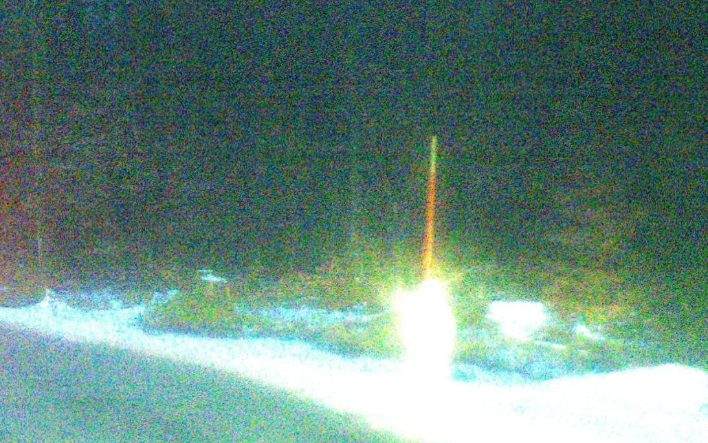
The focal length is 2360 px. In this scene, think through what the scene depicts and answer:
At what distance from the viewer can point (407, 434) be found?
1637cm

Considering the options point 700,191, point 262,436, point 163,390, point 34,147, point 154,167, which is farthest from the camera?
point 34,147

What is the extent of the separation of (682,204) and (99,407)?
10721 millimetres

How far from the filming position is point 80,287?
4703cm

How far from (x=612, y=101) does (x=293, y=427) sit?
909cm

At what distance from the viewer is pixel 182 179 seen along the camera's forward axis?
5540 centimetres

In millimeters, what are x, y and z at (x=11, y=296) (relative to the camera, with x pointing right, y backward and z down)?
(-6910, -47324, 1495)

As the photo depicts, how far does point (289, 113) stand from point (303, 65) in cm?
450

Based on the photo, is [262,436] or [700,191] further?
[700,191]

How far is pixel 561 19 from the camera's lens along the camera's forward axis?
2790cm

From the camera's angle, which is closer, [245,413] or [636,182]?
[245,413]

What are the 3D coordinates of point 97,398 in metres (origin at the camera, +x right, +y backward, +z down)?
(-2.13, -19.56, 1.46)

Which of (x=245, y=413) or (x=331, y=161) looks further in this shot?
(x=331, y=161)

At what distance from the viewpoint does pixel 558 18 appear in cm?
2797

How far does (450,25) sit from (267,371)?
23.5 feet

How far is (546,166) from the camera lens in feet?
89.4

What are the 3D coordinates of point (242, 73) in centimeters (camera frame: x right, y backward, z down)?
(-327, -6902, -430)

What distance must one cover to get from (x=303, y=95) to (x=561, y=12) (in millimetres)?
38415

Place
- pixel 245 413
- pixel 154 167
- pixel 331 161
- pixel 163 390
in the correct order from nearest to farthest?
pixel 245 413 → pixel 163 390 → pixel 154 167 → pixel 331 161

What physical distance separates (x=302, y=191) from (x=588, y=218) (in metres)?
38.5

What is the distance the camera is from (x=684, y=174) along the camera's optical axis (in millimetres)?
28818

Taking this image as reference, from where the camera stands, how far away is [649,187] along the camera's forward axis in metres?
24.7

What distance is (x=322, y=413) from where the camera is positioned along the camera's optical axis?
19.0 m
